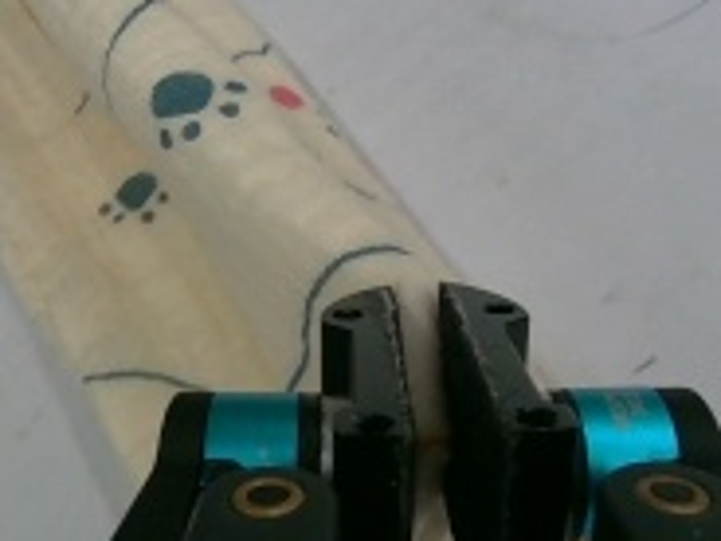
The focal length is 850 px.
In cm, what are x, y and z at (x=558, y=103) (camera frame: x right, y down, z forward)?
(4.1, -3.5, 18.4)

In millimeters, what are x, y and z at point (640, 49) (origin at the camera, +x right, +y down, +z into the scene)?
(59, -47, 186)

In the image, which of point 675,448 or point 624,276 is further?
point 624,276

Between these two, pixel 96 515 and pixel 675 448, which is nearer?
pixel 675 448

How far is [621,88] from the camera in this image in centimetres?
18.2

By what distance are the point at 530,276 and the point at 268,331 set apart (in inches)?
2.00

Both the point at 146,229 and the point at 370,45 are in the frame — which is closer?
the point at 146,229

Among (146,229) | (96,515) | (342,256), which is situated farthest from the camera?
(146,229)

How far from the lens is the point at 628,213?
16.5 centimetres

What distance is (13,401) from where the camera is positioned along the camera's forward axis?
0.176 m

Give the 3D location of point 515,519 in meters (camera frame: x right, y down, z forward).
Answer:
(0.014, 0.023, 0.078)

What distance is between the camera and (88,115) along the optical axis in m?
0.211

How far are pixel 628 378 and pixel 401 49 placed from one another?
0.097 metres

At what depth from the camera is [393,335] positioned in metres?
0.096

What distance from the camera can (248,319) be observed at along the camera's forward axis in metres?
0.163

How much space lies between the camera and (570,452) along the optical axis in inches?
3.03

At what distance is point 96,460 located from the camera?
16.4 centimetres

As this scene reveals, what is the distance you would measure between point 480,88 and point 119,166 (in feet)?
0.276

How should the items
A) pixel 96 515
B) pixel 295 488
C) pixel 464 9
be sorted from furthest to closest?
pixel 464 9 > pixel 96 515 > pixel 295 488

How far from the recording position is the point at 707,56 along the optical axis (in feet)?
0.595

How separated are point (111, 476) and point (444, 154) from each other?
9.5 centimetres

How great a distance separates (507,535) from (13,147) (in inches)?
6.93

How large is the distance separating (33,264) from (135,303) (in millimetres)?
32
